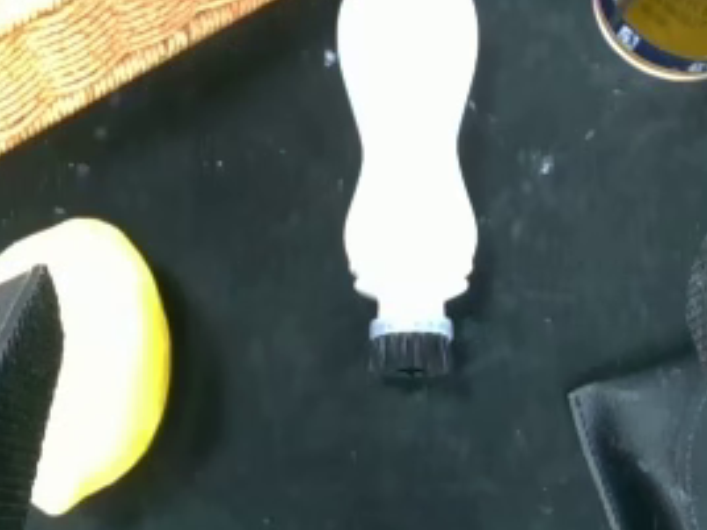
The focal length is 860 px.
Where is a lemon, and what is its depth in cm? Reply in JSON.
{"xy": [106, 362], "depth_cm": 24.4}
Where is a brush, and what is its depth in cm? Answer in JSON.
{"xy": [404, 130], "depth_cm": 28.9}
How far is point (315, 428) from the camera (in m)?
0.29
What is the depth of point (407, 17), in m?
0.30
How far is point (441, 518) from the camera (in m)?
0.28
